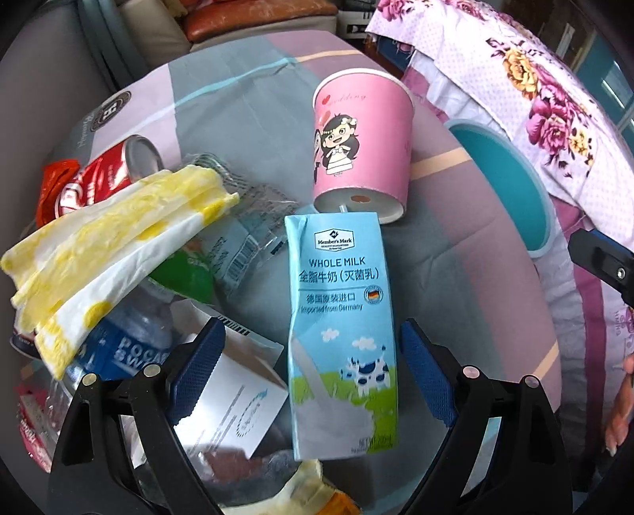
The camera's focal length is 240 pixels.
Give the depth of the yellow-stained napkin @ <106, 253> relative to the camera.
About 3.1 in
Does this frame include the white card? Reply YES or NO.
YES
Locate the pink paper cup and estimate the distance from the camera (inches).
<363, 143>, 4.4 in
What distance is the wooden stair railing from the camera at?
Not in frame
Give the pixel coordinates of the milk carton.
<342, 337>
